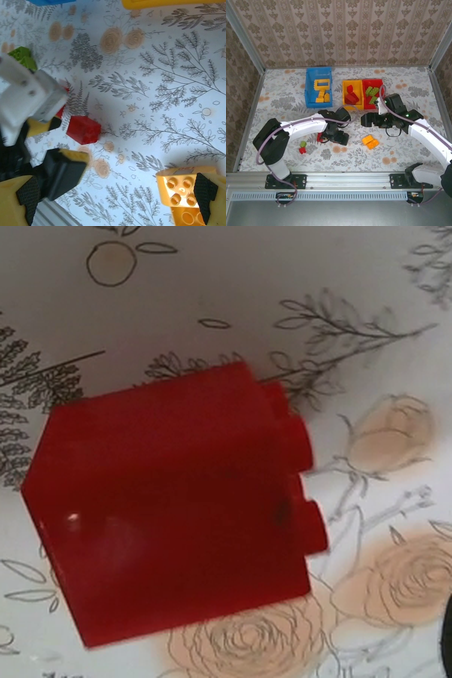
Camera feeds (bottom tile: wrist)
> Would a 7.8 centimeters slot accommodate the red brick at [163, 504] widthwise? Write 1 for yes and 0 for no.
1
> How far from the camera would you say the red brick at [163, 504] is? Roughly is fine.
roughly 3 inches
